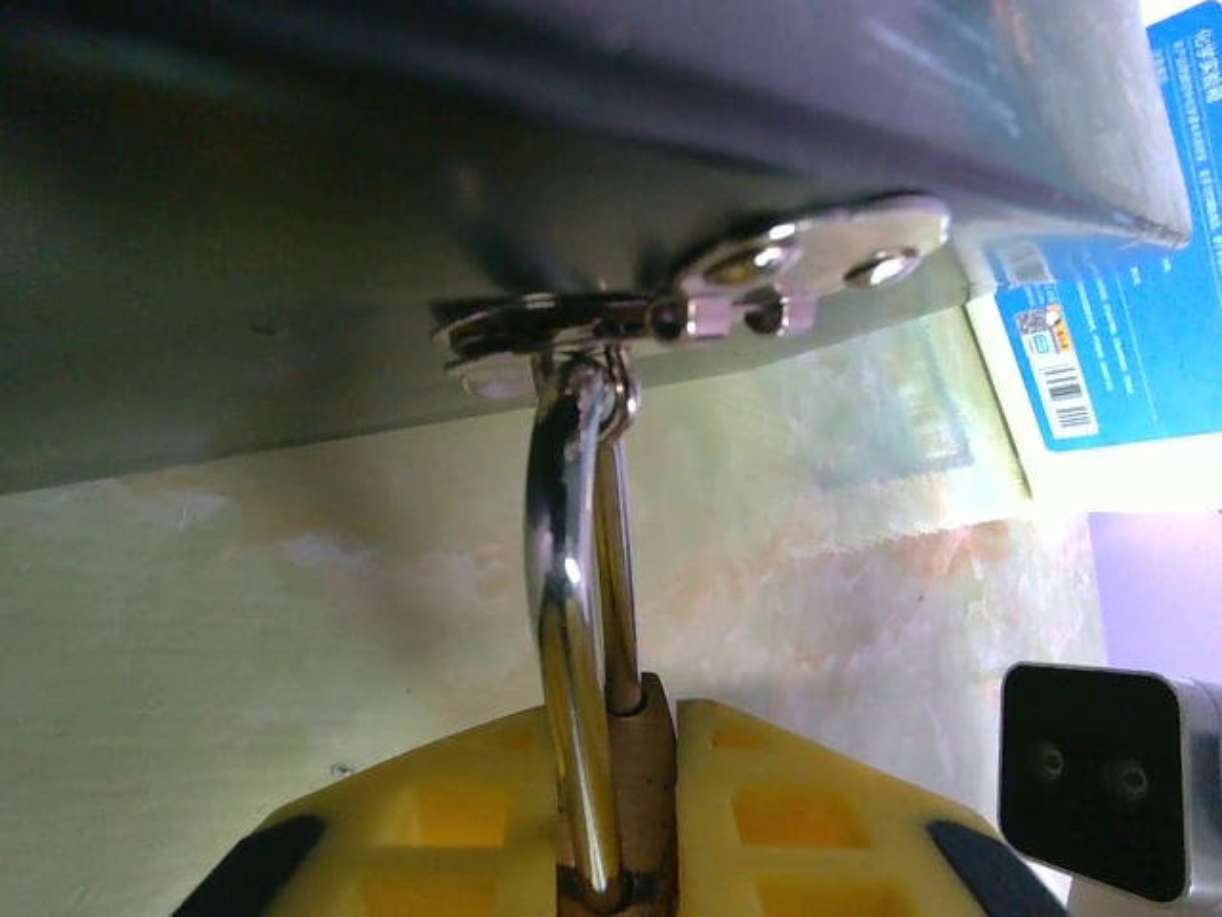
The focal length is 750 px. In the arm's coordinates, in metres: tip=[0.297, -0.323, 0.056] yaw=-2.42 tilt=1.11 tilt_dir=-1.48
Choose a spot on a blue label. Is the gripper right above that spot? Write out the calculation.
Blue label: pixel (1117, 352)
Going straight down, the gripper lands at: (430, 689)
Offset right in the image ≈ 0.317 m
Offset up in the image ≈ 0.153 m
Image right, in the arm's axes = (cos(yaw), sin(yaw)) = (cos(-2.42), sin(-2.42)) = (-0.751, -0.661)
Image up, in the arm's axes = (-sin(yaw), cos(yaw)) = (0.661, -0.751)
Move = offset right × image right + offset up × image up = 0.317 × (-0.751, -0.661) + 0.153 × (0.661, -0.751) = (-0.137, -0.324) m
New position = tip + move = (0.297, -0.323) + (-0.137, -0.324) = (0.160, -0.647) m
Length of the move = √((-0.137)² + (-0.324)²) = 0.352 m
Lined up (within 0.02 m)? 0.352 ≥ 0.02, so no
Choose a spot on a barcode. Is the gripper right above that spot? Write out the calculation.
Barcode: pixel (1062, 386)
Going straight down, the gripper lands at: (430, 689)
Offset right in the image ≈ 0.329 m
Offset up in the image ≈ 0.146 m
Image right, in the arm's axes = (cos(yaw), sin(yaw)) = (cos(-2.42), sin(-2.42)) = (-0.751, -0.661)
Image up, in the arm's axes = (-sin(yaw), cos(yaw)) = (0.661, -0.751)
Move = offset right × image right + offset up × image up = 0.329 × (-0.751, -0.661) + 0.146 × (0.661, -0.751) = (-0.151, -0.327) m
New position = tip + move = (0.297, -0.323) + (-0.151, -0.327) = (0.146, -0.650) m
Length of the move = √((-0.151)² + (-0.327)²) = 0.360 m
Lined up (within 0.02 m)? 0.360 ≥ 0.02, so no
